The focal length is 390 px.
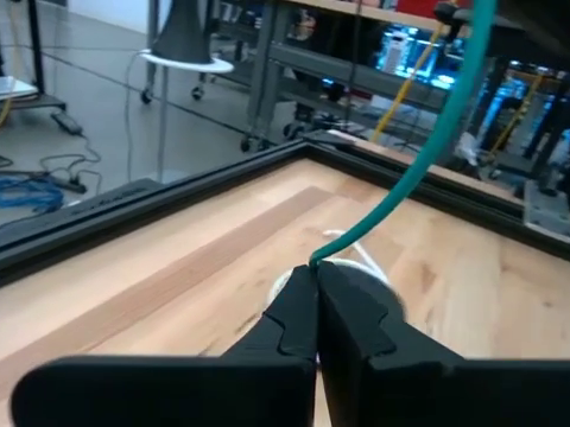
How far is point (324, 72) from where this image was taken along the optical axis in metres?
2.123

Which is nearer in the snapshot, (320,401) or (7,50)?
(320,401)

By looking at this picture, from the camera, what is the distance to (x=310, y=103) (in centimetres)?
232.4

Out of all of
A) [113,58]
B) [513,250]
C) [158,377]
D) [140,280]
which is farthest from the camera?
[113,58]

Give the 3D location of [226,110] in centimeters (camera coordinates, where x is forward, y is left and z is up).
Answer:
(331.2, 51.0, 88.4)

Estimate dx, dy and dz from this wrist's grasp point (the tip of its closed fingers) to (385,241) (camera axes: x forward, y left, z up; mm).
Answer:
(270, -90, -7)

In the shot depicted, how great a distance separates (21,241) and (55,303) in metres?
0.050

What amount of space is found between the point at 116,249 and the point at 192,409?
0.907 feet

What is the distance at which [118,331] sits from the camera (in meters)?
0.220

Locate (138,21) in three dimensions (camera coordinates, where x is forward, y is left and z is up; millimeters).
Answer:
(4513, 1743, 2274)

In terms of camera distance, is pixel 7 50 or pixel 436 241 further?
pixel 7 50

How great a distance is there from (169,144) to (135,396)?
2.588 metres

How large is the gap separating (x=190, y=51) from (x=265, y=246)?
1.487 meters

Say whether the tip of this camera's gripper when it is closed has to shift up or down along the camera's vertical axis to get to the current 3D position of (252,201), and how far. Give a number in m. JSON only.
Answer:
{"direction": "up", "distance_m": 0.033}

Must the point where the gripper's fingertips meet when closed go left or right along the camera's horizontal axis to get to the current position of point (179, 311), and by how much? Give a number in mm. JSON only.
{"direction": "left", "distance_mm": 75}

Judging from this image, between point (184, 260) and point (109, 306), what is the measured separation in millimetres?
68

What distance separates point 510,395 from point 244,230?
315 mm

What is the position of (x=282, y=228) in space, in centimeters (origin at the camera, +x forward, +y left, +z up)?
(36.3, 0.3, -1.4)

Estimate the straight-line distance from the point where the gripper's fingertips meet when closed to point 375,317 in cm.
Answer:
3.9

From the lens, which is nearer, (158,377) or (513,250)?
(158,377)

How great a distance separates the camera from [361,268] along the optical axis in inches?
10.63

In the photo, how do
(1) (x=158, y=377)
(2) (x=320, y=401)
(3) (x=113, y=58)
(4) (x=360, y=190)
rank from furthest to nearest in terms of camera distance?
(3) (x=113, y=58) > (4) (x=360, y=190) > (2) (x=320, y=401) > (1) (x=158, y=377)

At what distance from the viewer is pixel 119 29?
4.765 metres

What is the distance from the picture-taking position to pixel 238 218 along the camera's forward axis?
360 millimetres

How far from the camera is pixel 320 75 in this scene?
2137 millimetres

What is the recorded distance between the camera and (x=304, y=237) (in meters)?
0.356

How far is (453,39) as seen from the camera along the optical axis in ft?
2.626
